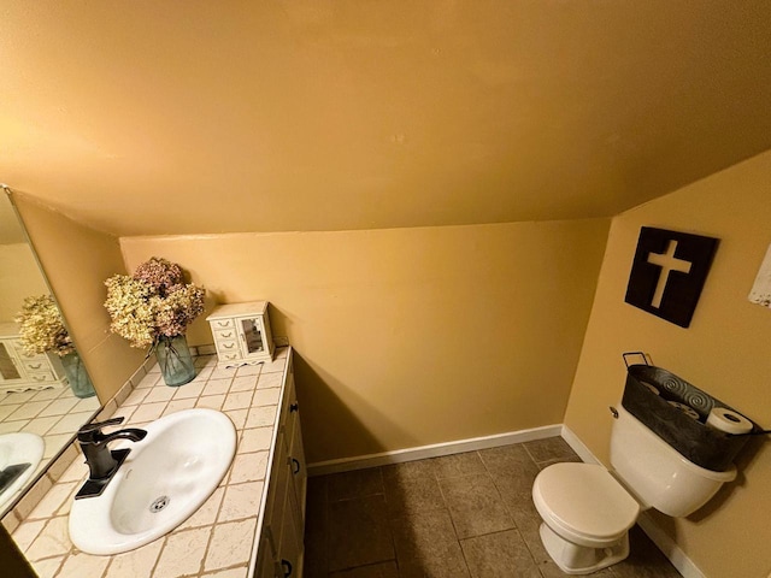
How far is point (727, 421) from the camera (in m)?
1.038
